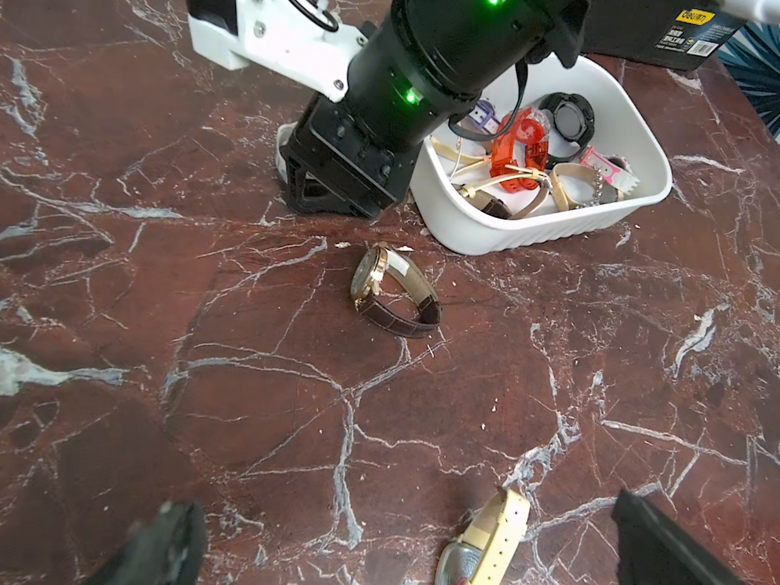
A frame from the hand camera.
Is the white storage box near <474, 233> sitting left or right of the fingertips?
right
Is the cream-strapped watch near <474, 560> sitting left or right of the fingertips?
right
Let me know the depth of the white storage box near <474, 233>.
approximately 30.1 cm
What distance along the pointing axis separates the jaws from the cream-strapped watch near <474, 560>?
approximately 9.0 cm
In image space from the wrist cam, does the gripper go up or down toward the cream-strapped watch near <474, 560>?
down
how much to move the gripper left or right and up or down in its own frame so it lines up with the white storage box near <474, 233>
right: 4.7 cm and down: 2.5 cm
